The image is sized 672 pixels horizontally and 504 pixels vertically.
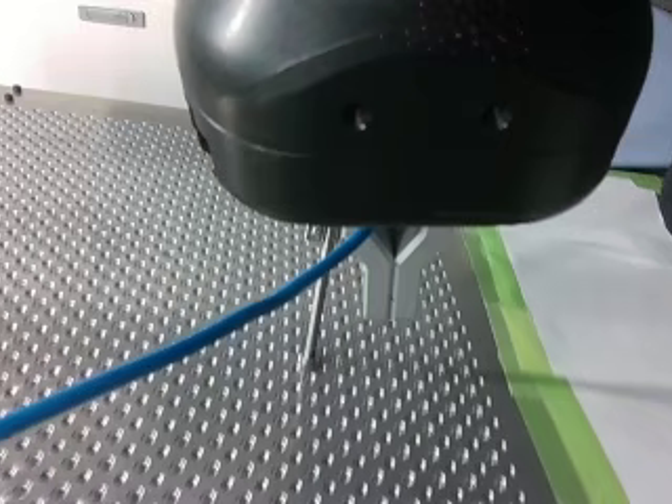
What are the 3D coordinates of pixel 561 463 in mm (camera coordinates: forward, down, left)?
(423, 141, -151)

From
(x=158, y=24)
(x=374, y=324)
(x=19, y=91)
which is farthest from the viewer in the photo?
(x=158, y=24)

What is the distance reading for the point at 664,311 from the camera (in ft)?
2.025

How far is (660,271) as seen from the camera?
682 millimetres

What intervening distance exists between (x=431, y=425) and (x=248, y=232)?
0.874 feet

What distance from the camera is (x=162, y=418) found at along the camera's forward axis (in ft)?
1.319

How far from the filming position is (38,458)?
0.364 m

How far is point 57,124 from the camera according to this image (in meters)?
0.734

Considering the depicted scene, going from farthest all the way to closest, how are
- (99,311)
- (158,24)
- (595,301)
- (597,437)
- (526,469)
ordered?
(158,24) → (595,301) → (99,311) → (597,437) → (526,469)

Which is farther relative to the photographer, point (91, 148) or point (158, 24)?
point (158, 24)

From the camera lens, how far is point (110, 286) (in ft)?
1.656

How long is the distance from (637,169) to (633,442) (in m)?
0.587

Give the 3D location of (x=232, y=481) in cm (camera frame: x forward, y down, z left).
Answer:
(37.2, 13.5, 6.1)

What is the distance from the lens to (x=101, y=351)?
445 mm

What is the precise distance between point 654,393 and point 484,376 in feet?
0.465

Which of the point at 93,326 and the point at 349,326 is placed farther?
the point at 349,326

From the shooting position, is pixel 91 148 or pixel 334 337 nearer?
pixel 334 337

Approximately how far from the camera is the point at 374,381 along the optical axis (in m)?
0.460

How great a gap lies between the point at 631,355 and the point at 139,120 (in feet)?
1.961

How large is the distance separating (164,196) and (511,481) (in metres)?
0.419

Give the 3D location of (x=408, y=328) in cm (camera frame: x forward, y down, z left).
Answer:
(51.9, 6.3, -5.9)

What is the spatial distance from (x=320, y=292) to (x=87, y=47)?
0.967m

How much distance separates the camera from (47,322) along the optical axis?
1.508ft
